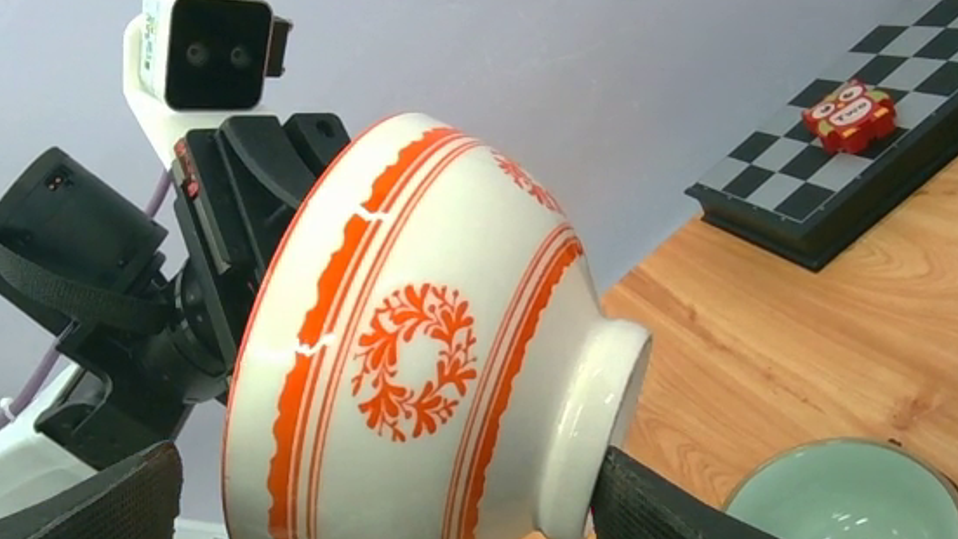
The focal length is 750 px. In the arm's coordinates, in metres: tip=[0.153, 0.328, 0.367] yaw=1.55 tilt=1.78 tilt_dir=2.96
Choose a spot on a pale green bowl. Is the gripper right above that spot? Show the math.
Pale green bowl: pixel (847, 498)
Spot straight below the gripper: below the image
Gap right in the image ≈ 0.081 m
Gap up in the image ≈ 0.177 m
Image right, in the arm's axes = (cos(yaw), sin(yaw)) = (cos(1.55), sin(1.55)) = (0.021, 1.000)
Image up, in the arm's axes = (-sin(yaw), cos(yaw)) = (-1.000, 0.021)
Move = gap right × image right + gap up × image up = 0.081 × (0.021, 1.000) + 0.177 × (-1.000, 0.021) = (-0.175, 0.085) m
New position = tip + move = (0.153, 0.328) + (-0.175, 0.085) = (-0.022, 0.413) m
Length of the move = √((-0.175)² + 0.085²) = 0.195 m
Lined up (within 0.02 m)? 0.195 ≥ 0.02, so no
